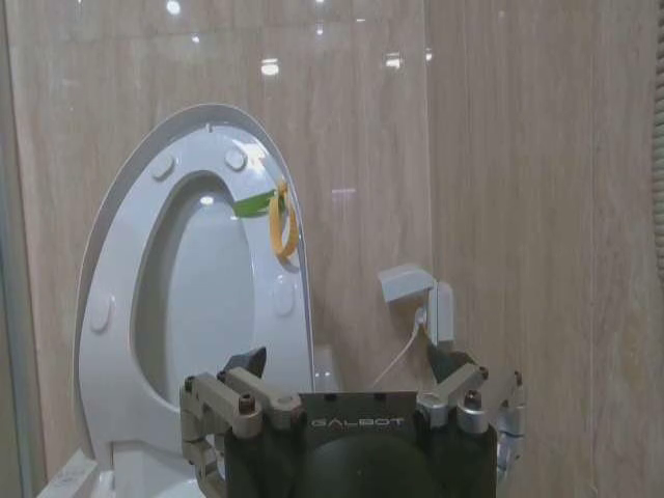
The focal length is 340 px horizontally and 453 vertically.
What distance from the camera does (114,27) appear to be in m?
0.853

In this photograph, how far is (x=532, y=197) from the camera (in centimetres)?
42.4

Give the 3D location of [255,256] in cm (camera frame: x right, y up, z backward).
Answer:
(-12.2, -0.3, -52.9)

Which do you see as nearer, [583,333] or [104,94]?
[583,333]

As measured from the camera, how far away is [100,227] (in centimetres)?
54.9

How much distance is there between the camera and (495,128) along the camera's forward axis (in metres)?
0.513

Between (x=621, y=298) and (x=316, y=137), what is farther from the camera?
(x=316, y=137)

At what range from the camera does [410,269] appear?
756mm

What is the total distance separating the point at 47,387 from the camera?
879 millimetres

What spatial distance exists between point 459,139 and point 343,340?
1.486ft

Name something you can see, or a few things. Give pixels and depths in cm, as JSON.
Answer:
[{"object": "raised lid", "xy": [198, 131], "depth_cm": 59.6}]

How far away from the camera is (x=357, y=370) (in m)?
0.865

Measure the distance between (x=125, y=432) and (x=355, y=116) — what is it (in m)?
0.683

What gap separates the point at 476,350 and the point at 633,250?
0.347 metres

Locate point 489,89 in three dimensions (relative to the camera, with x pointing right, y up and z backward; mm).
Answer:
(248, 196, -533)

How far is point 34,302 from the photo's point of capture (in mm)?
872

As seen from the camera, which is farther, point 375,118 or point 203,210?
point 375,118

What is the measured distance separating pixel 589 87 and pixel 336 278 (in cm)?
61.1
